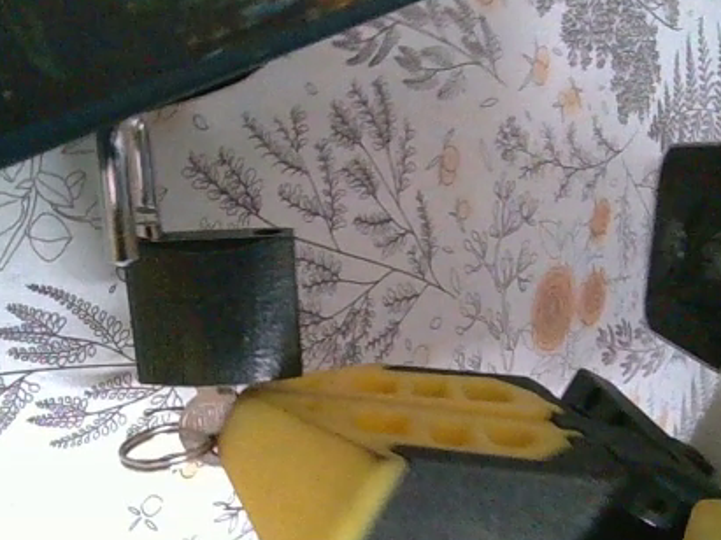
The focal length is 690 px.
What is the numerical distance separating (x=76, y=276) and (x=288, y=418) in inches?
2.30

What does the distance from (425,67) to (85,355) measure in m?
0.14

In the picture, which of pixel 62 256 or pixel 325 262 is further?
pixel 325 262

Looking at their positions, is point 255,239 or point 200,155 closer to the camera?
point 255,239

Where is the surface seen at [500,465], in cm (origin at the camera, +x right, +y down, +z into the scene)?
(2.3, 3.2, 11.1)

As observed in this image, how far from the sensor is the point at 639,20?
0.34 m

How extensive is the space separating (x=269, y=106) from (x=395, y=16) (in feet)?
0.19

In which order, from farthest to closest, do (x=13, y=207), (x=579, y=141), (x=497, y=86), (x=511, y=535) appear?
(x=579, y=141), (x=497, y=86), (x=13, y=207), (x=511, y=535)

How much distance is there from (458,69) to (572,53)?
83 mm

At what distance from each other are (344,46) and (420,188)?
5.5 centimetres

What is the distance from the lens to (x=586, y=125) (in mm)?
312

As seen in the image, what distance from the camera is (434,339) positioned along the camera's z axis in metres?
0.25

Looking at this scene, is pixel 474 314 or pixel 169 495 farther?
pixel 474 314

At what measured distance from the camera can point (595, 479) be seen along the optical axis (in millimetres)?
110

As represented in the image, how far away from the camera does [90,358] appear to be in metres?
0.15

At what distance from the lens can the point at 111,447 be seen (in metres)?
0.16

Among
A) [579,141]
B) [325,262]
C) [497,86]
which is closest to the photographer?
[325,262]

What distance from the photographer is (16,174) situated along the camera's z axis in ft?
0.43

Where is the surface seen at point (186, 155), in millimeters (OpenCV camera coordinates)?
(-41, -27, 161)

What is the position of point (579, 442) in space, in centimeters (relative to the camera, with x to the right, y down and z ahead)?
(3.9, 3.1, 12.4)

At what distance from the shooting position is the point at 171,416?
0.17 metres

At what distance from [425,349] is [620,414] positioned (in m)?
0.09

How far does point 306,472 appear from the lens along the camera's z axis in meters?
0.12
